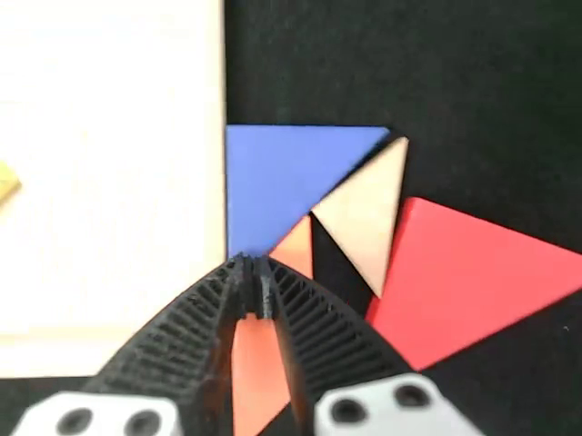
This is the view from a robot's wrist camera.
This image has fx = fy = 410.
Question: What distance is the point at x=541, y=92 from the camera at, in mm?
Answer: 130 mm

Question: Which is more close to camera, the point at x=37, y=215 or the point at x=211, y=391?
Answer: the point at x=211, y=391

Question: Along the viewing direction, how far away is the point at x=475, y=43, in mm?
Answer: 127 mm

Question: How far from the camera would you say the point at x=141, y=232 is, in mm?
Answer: 125 mm

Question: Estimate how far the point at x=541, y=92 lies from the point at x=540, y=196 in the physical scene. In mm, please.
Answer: 33 mm

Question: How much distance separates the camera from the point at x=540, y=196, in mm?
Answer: 134 mm

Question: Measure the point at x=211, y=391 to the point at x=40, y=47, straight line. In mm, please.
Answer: 105 mm

